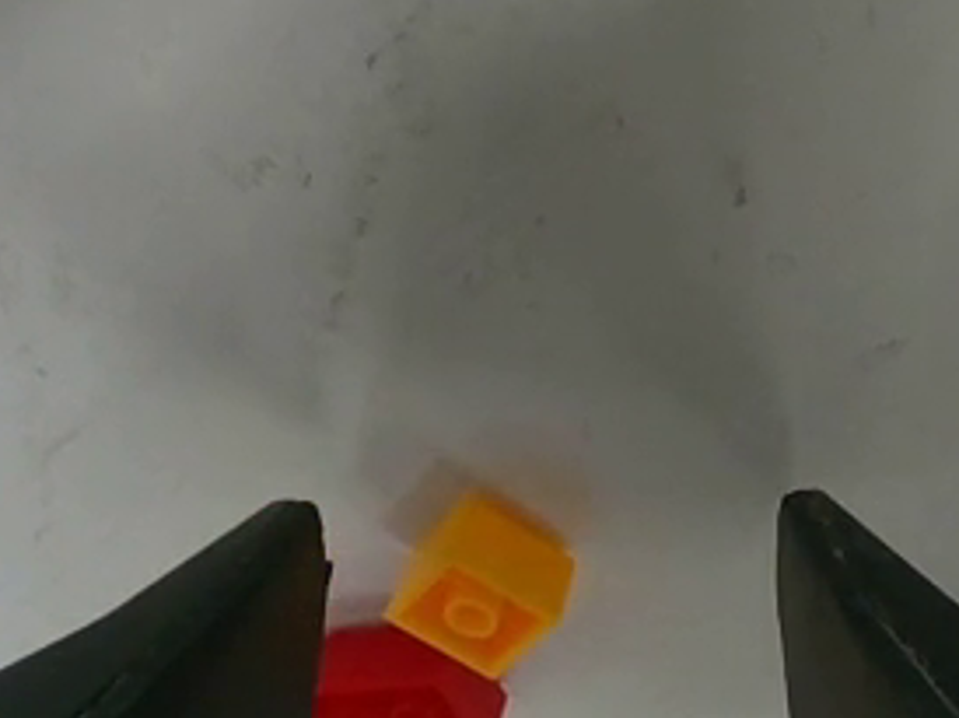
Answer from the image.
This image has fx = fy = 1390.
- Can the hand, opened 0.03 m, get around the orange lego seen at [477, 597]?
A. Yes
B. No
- A
